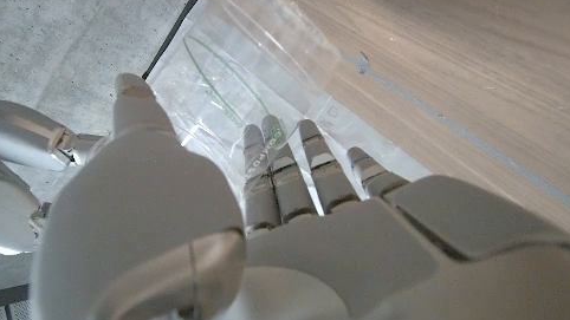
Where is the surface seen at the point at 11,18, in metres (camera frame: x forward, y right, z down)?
(0.619, -0.743, -0.354)

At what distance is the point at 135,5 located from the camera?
0.83m

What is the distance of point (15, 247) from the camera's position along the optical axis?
160 mm

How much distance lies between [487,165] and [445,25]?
0.21 metres

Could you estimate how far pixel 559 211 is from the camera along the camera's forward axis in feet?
1.01

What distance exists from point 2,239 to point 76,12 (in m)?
0.85

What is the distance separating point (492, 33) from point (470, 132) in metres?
0.15

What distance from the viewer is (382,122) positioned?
20.18 inches

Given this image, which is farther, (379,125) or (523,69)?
(379,125)

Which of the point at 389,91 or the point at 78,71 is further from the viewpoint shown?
the point at 78,71

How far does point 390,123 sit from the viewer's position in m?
0.48

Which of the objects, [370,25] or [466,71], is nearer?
[466,71]

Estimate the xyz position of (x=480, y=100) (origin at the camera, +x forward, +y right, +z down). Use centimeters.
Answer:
(24.0, 16.2, -4.6)

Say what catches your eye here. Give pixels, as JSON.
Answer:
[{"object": "transparent cup", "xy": [238, 77]}]

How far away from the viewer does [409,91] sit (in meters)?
0.32

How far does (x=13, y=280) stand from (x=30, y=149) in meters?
1.61

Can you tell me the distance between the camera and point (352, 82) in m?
0.44

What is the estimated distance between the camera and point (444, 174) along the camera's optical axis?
0.50m
